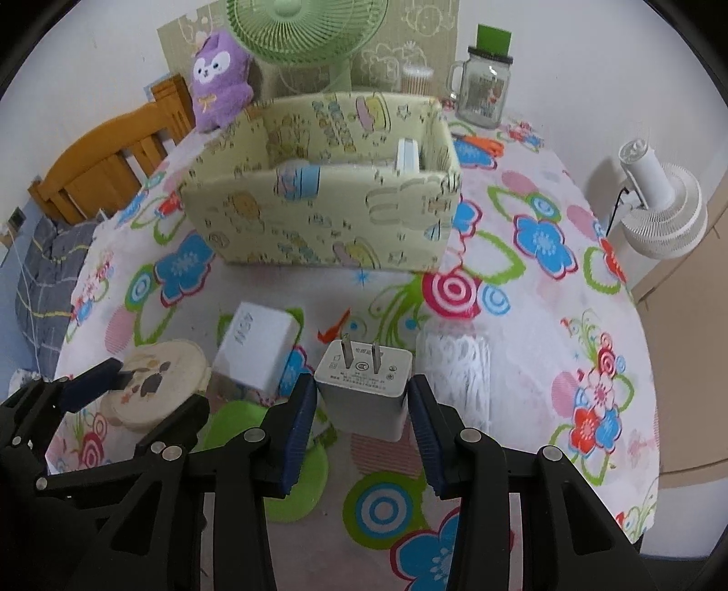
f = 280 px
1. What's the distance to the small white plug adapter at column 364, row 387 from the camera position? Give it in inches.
roughly 4.4 inches
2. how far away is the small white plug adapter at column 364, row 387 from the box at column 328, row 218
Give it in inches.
roughly 4.4 inches
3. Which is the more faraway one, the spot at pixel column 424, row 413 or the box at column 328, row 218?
the box at column 328, row 218
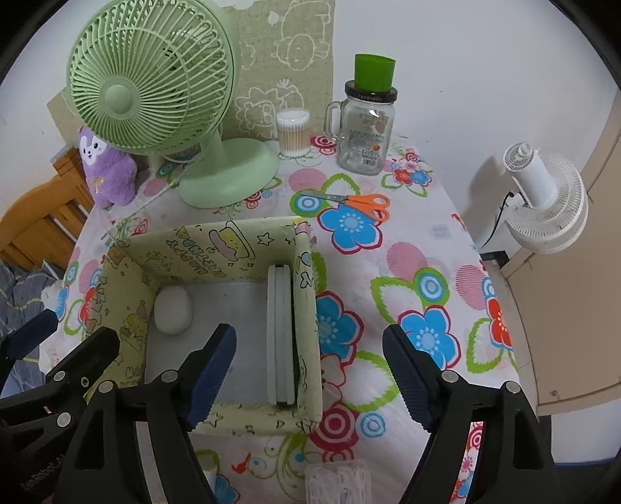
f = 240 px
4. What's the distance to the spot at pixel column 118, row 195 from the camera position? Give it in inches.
roughly 13.0 inches
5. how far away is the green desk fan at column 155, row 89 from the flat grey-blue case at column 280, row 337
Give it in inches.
roughly 9.5 inches
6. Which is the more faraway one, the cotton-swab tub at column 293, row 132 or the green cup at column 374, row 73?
the cotton-swab tub
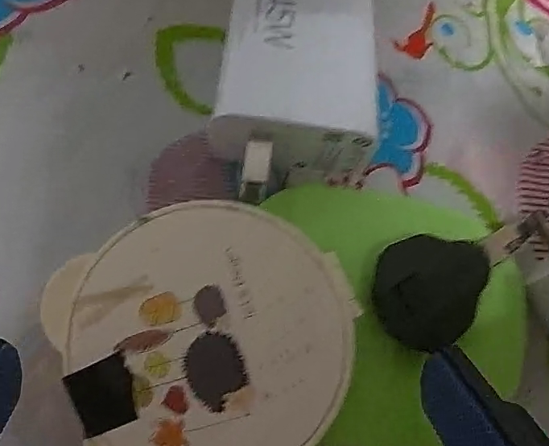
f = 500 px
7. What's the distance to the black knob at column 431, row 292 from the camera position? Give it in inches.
roughly 5.0 inches
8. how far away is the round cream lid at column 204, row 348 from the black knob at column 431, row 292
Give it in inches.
roughly 2.4 inches
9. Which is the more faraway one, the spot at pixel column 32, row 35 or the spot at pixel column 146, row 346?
the spot at pixel column 32, row 35
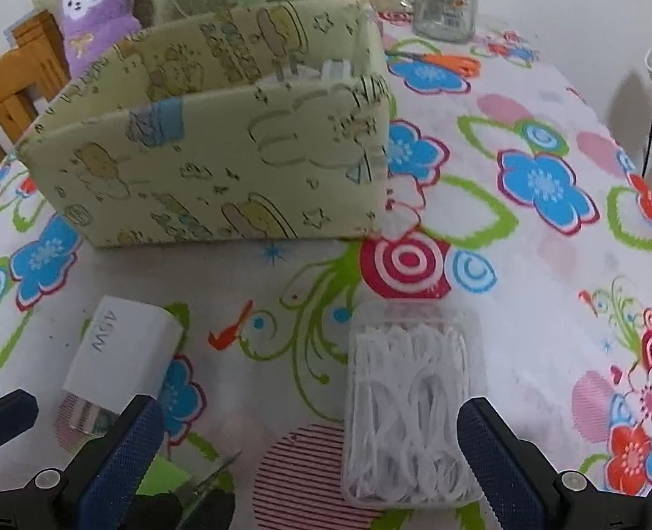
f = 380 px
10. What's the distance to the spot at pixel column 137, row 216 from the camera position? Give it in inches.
roughly 7.6 inches
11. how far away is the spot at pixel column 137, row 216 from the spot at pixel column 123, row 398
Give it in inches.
roughly 4.1 inches
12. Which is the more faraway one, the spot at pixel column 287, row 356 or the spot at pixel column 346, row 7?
the spot at pixel column 346, row 7
